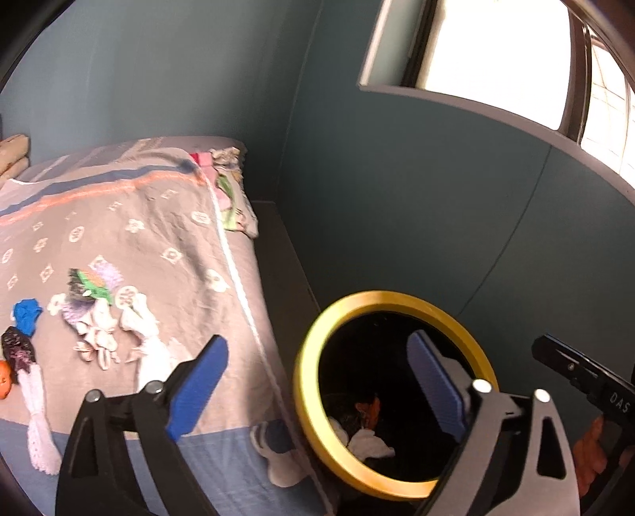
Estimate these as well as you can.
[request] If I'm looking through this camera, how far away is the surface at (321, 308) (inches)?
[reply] 40.2 in.
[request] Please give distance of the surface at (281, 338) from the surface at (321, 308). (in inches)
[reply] Best guess: 9.0 in.
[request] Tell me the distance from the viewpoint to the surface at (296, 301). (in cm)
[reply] It's roughly 104.7 cm from the lens.
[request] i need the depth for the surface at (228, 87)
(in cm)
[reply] Close to 110.8 cm.
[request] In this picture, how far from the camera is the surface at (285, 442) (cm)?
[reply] I'd say 21.4 cm.
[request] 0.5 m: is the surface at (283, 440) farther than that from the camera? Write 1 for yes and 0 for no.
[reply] 0
